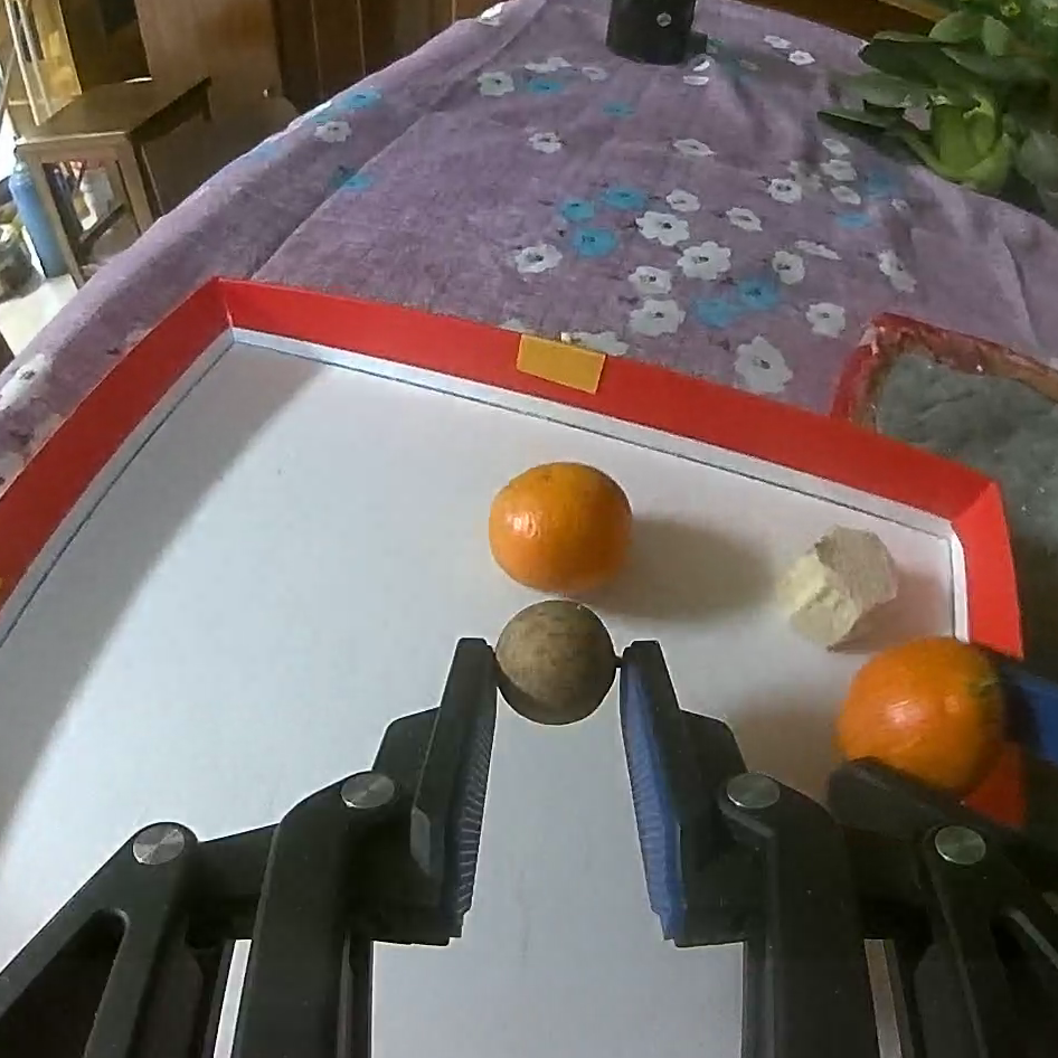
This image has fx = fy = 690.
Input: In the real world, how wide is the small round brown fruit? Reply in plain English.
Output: To fit around the small round brown fruit, the fingers should spread 0.8 inches.
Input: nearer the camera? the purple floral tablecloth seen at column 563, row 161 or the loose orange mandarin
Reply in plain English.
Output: For the purple floral tablecloth versus the loose orange mandarin, closer to the camera is the loose orange mandarin.
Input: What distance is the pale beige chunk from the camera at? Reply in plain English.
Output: The pale beige chunk is at a depth of 6.1 inches.
